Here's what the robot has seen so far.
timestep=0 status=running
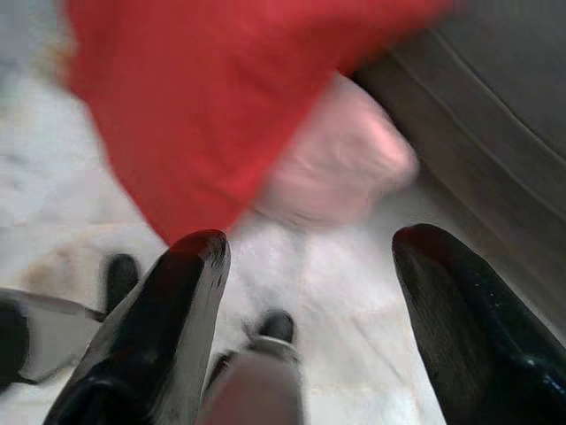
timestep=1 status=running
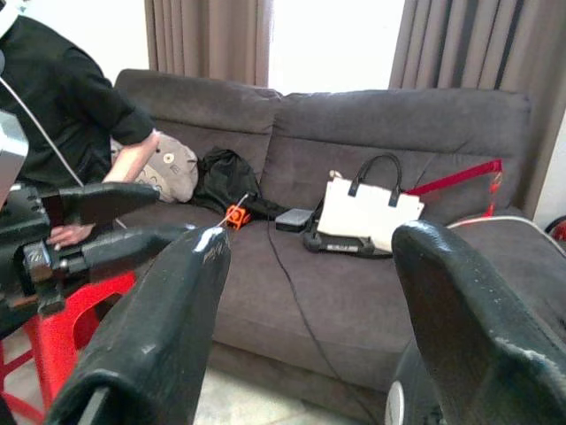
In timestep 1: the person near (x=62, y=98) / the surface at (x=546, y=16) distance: 1.521 m
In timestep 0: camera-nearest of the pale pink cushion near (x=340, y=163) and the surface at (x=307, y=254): the pale pink cushion near (x=340, y=163)
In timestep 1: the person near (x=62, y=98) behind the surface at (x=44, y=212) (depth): 0.581 m
